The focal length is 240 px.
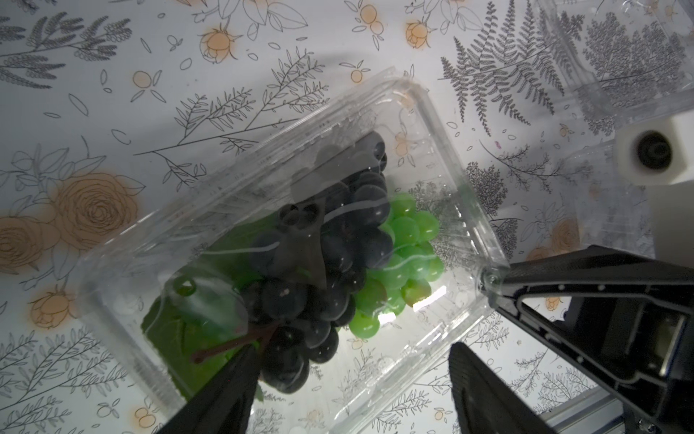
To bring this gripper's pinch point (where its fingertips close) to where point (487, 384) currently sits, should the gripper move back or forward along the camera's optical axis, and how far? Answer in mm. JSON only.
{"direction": "back", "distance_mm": 24}

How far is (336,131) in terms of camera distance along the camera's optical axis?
0.570 feet

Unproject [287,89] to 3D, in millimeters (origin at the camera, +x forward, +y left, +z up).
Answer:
(164, 42, 79)

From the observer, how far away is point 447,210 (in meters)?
0.200

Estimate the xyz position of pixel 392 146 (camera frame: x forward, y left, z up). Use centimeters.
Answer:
(18.5, -3.1, 4.9)

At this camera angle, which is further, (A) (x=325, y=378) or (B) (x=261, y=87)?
(A) (x=325, y=378)

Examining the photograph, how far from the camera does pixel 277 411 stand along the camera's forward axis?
6.85 inches

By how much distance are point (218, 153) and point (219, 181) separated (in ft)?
0.055

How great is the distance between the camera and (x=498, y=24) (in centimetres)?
20.2

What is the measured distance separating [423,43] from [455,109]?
0.173ft

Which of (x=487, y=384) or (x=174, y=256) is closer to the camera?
(x=487, y=384)

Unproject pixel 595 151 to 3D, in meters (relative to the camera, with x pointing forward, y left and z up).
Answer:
(0.235, -0.237, 0.058)

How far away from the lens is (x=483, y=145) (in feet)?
0.670

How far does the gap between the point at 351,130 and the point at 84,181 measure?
16.3cm

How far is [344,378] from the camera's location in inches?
7.28

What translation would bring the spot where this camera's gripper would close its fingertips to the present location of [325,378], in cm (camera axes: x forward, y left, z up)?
(8.6, 1.9, -6.3)

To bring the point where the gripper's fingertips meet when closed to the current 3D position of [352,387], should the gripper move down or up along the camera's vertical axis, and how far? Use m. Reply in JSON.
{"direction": "down", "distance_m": 0.073}

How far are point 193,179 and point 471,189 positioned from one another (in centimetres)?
20.5

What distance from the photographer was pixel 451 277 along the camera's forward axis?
204mm

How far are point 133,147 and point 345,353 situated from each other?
0.620ft

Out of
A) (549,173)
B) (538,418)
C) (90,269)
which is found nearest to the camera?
(538,418)

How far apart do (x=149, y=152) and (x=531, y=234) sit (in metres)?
0.299

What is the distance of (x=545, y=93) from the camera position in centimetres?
21.7

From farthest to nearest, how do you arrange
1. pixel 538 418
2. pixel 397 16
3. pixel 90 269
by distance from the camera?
pixel 397 16
pixel 90 269
pixel 538 418

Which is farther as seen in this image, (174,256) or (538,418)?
(174,256)

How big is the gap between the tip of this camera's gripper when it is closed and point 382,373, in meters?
0.120

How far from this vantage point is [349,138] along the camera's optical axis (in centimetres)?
17.6
